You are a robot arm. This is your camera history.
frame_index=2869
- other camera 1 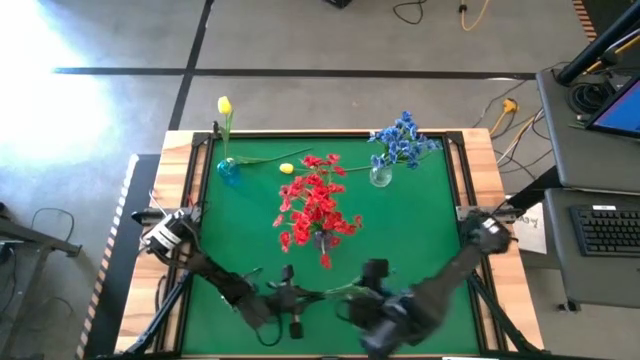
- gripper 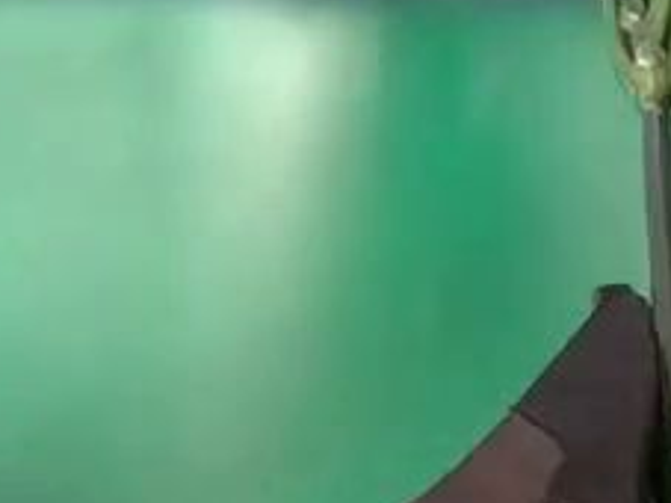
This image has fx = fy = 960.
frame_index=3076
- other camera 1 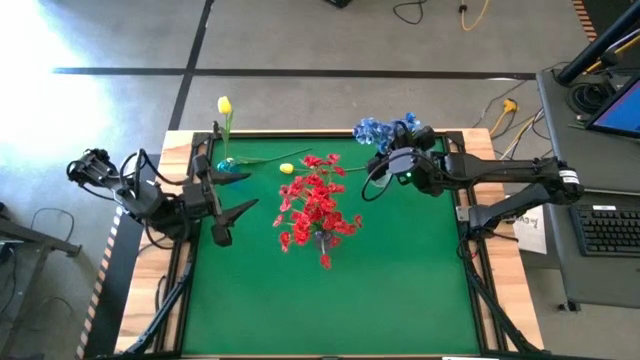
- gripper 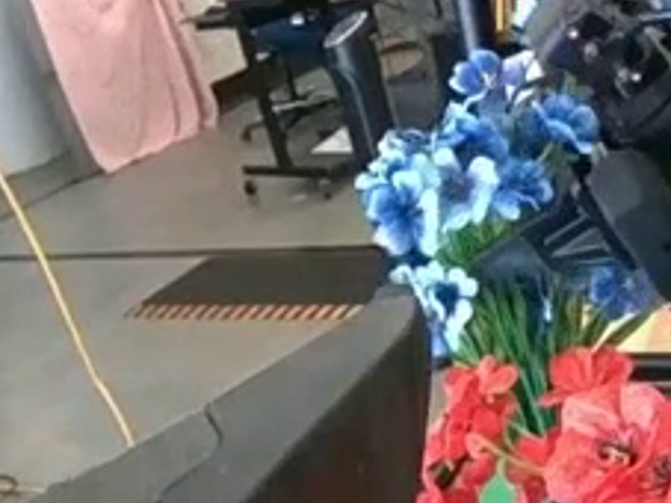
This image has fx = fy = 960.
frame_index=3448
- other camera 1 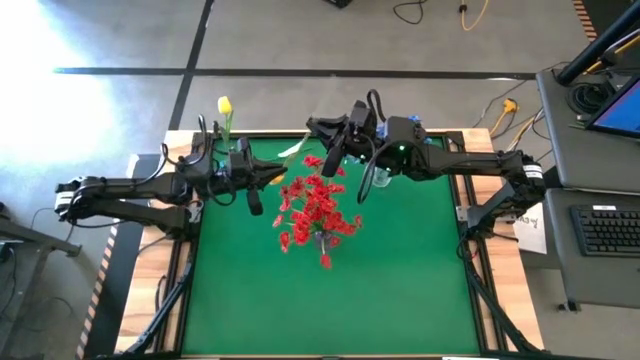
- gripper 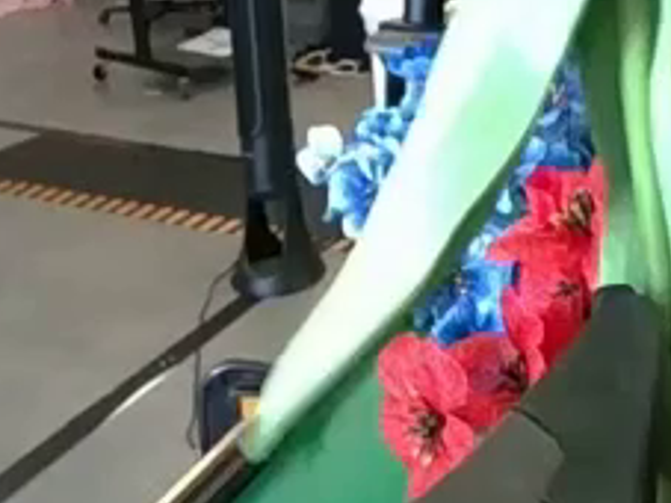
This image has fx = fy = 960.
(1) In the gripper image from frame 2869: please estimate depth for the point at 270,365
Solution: Around 277 mm.
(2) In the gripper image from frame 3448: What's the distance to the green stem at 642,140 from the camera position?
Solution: Around 103 mm.
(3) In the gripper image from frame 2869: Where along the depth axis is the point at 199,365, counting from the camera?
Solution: Around 281 mm.
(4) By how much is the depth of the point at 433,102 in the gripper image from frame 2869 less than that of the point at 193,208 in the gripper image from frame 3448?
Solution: 2762 mm.
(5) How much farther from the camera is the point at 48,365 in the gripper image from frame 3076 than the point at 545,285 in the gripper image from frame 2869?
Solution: 3297 mm.
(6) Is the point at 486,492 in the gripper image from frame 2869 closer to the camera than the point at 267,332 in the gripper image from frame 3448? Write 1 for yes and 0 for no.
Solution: 1
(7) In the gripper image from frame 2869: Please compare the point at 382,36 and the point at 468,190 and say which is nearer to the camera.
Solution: The point at 468,190.
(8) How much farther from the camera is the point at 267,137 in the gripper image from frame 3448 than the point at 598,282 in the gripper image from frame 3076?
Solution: 2190 mm.
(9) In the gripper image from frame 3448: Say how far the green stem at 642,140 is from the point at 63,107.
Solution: Around 4253 mm.
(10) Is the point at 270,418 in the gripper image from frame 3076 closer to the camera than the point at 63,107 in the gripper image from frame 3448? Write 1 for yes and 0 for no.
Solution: 1
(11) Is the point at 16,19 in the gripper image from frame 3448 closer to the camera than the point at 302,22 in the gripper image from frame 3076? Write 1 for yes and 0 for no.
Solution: 0
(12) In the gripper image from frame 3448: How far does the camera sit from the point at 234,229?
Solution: Around 3030 mm.
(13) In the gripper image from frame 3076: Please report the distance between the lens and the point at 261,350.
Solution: Around 3206 mm.
